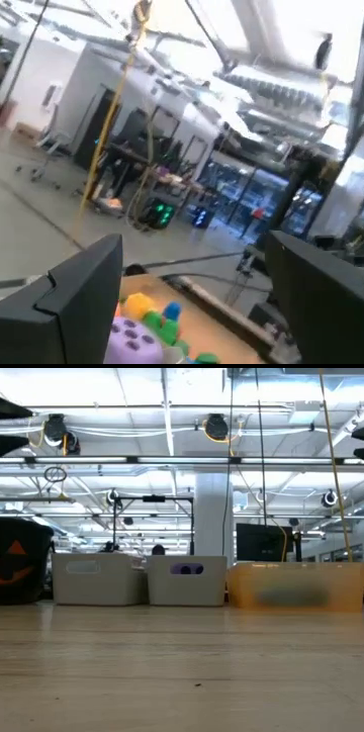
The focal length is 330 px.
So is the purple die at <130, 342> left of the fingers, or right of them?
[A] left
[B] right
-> [A] left
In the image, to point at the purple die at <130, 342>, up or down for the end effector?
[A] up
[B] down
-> [B] down
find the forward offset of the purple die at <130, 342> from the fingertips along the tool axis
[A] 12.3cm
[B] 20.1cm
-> [B] 20.1cm
